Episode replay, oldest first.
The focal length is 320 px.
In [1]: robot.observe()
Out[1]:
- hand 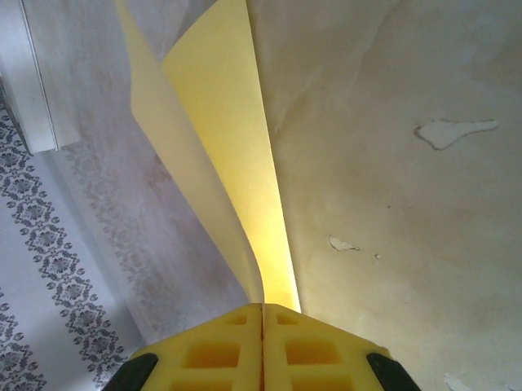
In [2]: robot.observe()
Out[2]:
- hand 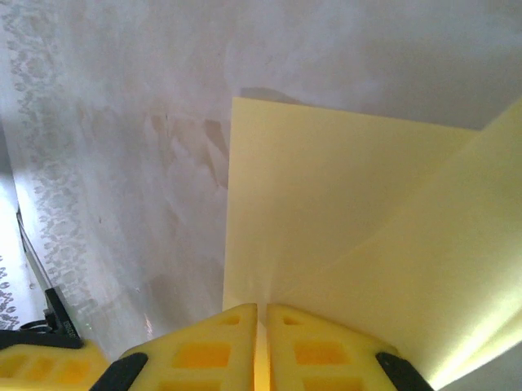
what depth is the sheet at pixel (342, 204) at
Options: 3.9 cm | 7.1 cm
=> 7.1 cm
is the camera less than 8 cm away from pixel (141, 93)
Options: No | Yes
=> No
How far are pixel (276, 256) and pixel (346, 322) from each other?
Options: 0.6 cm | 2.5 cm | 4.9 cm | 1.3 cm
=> 2.5 cm
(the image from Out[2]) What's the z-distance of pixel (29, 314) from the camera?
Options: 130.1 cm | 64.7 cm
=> 64.7 cm
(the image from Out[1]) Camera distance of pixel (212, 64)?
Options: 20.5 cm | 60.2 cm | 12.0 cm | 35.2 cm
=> 12.0 cm
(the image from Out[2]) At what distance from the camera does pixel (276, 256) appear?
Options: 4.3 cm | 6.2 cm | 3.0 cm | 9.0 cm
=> 9.0 cm
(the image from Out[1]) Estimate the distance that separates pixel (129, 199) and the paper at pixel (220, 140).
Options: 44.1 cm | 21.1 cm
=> 21.1 cm
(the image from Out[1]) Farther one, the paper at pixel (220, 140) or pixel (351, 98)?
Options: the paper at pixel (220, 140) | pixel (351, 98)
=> the paper at pixel (220, 140)
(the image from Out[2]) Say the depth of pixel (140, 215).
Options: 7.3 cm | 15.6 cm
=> 15.6 cm
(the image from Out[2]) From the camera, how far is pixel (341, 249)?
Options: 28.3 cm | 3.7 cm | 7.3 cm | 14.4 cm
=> 7.3 cm
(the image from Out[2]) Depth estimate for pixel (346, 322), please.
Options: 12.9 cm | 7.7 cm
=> 7.7 cm
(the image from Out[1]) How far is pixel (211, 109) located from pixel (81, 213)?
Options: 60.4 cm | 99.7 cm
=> 60.4 cm
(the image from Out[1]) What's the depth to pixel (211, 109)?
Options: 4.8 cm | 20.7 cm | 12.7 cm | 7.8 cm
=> 12.7 cm
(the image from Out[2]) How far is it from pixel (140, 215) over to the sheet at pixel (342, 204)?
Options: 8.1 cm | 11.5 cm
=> 11.5 cm
